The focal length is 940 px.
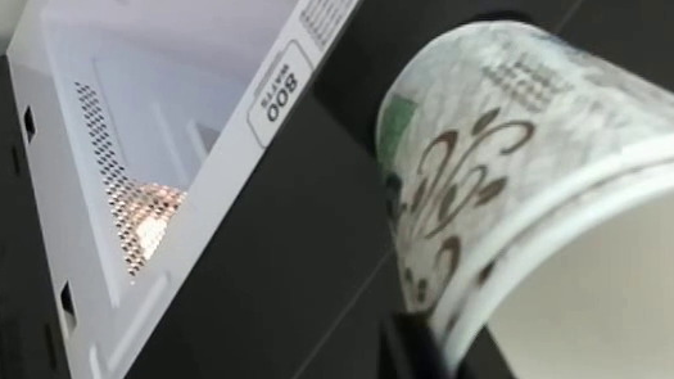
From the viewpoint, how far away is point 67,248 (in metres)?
0.381

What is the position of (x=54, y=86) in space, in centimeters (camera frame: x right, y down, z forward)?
(-13.4, -4.8, 44.2)

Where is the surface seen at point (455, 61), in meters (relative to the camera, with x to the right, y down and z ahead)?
(0.028, -0.031, 0.235)

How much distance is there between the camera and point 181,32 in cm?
51.6

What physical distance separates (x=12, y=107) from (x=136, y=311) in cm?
21.5

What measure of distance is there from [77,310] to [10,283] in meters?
0.039

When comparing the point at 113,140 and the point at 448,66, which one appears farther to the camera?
the point at 113,140

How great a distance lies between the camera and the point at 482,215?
165mm

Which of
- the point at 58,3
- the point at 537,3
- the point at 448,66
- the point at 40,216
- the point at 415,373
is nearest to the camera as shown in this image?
the point at 415,373

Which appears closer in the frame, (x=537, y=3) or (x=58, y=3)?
(x=537, y=3)

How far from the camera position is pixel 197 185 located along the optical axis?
301 mm

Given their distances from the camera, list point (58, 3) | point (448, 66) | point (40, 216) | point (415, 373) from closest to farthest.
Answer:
point (415, 373), point (448, 66), point (40, 216), point (58, 3)

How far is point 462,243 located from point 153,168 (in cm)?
27.9

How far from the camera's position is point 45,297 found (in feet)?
1.236

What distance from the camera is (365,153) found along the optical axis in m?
0.281

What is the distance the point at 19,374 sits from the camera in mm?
338

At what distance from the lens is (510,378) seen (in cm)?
14.4

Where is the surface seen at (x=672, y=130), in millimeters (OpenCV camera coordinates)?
(53, -9, 157)

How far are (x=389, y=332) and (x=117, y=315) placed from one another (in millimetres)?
189

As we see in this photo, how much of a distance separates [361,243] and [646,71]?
10.1 centimetres

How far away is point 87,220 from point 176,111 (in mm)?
121

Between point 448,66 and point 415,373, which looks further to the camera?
point 448,66

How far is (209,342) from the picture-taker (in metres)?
0.307
